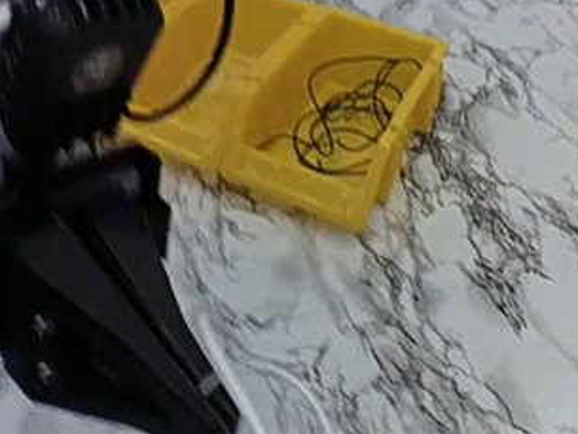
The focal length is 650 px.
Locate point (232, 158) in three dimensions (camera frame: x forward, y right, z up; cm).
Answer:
(49.2, -4.3, 4.4)

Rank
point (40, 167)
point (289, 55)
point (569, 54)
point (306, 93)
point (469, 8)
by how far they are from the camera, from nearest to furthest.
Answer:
point (40, 167) < point (289, 55) < point (306, 93) < point (569, 54) < point (469, 8)

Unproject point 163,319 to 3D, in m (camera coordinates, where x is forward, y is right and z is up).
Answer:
(0.183, -0.036, -0.029)

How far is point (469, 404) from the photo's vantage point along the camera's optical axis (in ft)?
1.315

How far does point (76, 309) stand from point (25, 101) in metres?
0.058

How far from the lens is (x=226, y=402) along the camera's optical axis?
6.91 inches

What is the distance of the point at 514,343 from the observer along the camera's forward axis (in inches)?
16.81

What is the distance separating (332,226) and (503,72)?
0.260 meters

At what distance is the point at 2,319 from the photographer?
19.4cm

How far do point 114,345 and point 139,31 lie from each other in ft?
0.275

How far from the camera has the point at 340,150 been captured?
21.42 inches

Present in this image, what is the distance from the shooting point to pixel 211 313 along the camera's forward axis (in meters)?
0.452

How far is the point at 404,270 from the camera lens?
0.470 meters

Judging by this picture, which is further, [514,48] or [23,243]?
[514,48]

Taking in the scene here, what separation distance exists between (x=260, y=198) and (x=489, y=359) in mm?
217

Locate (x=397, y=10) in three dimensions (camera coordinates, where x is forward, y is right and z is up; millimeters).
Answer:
(690, 118, 228)

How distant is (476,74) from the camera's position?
616 millimetres

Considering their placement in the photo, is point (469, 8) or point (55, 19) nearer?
point (55, 19)

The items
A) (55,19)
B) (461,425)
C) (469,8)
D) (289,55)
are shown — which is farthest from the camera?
(469,8)

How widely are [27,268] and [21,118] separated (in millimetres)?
43

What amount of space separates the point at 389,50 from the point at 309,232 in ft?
0.577

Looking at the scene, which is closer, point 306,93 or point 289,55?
point 289,55

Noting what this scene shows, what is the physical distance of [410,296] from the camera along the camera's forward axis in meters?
0.457
